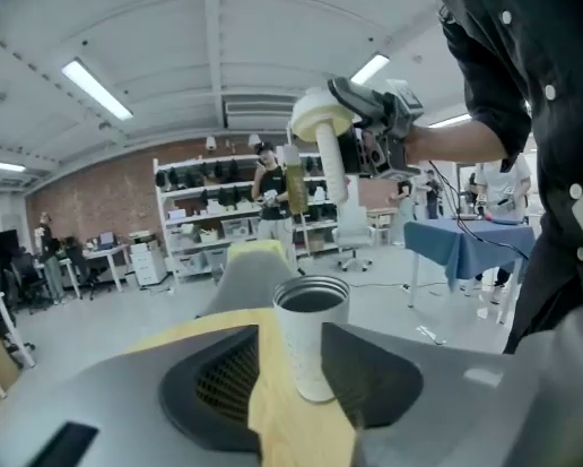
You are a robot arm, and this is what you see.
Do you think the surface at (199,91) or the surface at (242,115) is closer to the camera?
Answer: surface at (199,91)
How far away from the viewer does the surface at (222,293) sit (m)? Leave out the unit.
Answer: 0.69
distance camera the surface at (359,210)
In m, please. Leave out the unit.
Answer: 2.63
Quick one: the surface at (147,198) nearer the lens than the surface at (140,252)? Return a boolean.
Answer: false
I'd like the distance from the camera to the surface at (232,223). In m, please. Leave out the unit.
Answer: 2.62
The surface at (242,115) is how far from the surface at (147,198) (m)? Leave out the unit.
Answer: 2.33
